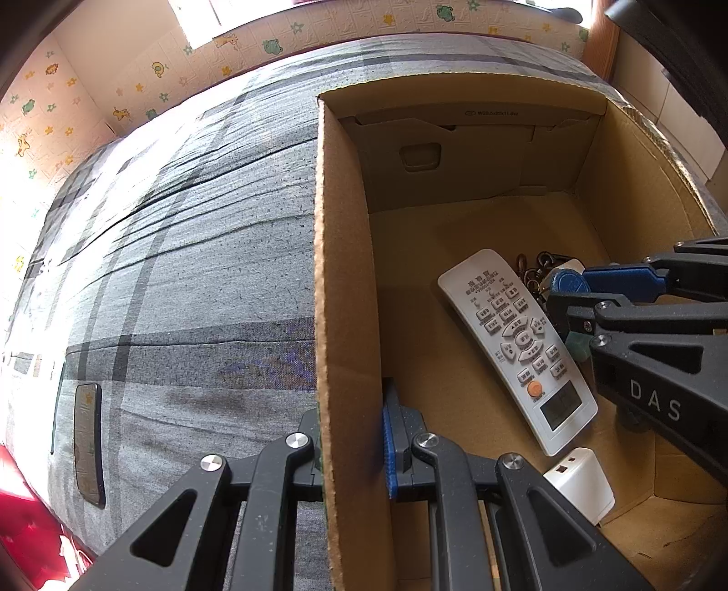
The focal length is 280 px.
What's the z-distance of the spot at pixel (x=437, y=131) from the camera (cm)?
It's about 15.4 centimeters away.
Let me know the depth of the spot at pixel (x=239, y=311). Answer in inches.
Close to 8.5 inches.
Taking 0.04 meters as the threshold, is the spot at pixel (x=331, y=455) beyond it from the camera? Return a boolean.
True
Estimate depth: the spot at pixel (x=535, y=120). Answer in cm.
Its depth is about 13.3 centimeters.
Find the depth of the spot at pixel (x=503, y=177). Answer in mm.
The camera is 187 millimeters from the spot at pixel (x=503, y=177).
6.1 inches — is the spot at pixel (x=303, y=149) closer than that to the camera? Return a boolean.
False
